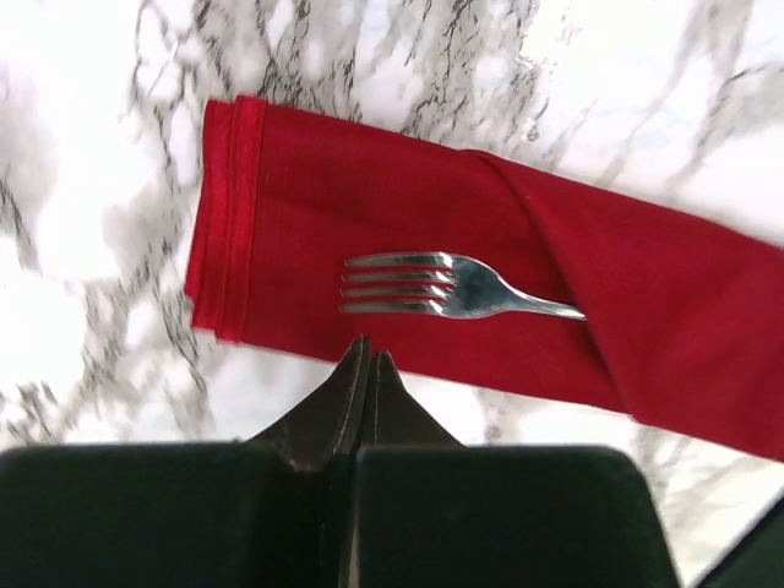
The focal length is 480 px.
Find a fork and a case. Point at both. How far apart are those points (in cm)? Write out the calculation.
Fork: at (455, 286), depth ≈ 16.7 cm
Case: at (637, 306), depth ≈ 16.4 cm
Difference in the image plane ≈ 6.3 cm
Depth difference = 16.7 − 16.4 = 0.3 cm
Straight-line distance = √(difference in the image plane² + depth difference²) = √(6.3² + 0.3²) = 6.3 cm
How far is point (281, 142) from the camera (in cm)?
13.3
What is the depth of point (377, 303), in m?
0.164
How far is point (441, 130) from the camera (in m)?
0.152
